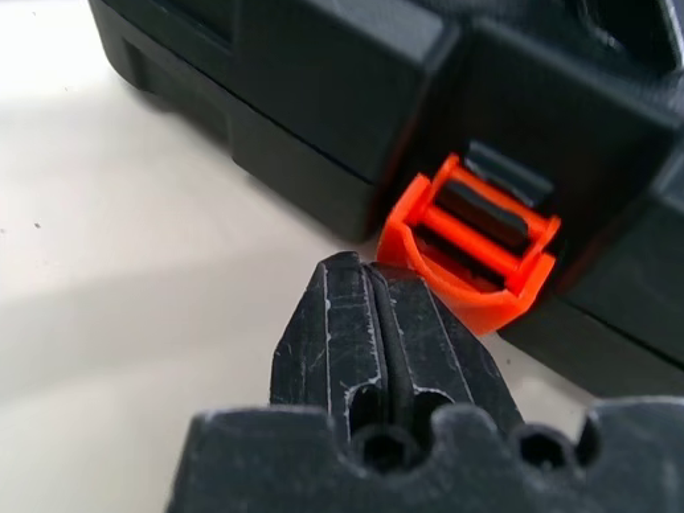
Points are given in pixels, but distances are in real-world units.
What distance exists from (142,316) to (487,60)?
85mm

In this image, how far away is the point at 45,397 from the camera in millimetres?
100

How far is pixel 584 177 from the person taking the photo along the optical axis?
9.3 cm

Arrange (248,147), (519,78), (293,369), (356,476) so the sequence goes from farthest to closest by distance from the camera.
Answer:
(248,147)
(519,78)
(293,369)
(356,476)

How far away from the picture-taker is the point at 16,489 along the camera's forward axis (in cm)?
9.0

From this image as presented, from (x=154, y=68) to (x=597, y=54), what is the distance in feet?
0.325

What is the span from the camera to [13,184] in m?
0.125

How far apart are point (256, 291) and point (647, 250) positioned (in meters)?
0.078

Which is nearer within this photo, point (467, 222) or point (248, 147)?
point (467, 222)

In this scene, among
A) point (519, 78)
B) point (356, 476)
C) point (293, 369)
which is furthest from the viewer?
point (519, 78)

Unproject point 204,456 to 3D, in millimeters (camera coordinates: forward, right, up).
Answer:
(48, -13, -18)

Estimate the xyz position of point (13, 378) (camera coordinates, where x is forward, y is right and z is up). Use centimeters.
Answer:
(10.0, -6.4, -2.4)

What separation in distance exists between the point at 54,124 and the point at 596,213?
13.1cm

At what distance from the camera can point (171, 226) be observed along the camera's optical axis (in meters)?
0.127

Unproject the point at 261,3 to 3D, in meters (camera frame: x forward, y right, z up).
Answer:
(0.092, -0.014, 0.045)

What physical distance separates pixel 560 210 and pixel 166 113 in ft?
0.352

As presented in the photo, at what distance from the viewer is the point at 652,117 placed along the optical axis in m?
0.083

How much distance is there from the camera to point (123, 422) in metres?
0.100

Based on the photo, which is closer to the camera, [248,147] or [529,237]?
[529,237]

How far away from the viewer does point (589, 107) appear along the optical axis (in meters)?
0.086

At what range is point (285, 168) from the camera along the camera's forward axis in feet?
0.393

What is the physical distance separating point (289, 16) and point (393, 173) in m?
0.034

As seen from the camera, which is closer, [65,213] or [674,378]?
[674,378]
